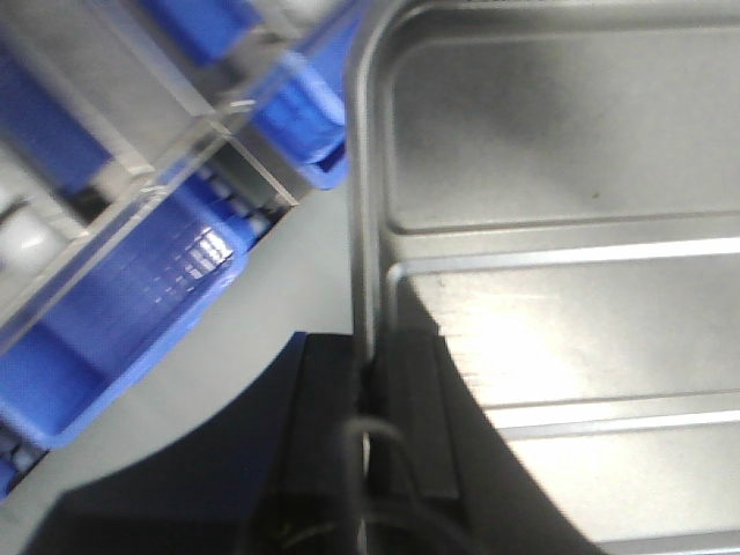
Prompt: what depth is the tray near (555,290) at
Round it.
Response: roughly 13 cm

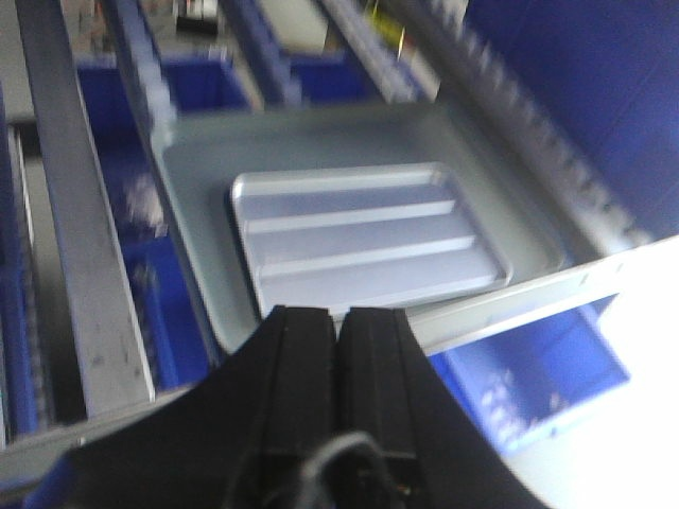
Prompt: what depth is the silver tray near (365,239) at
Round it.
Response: roughly 45 cm

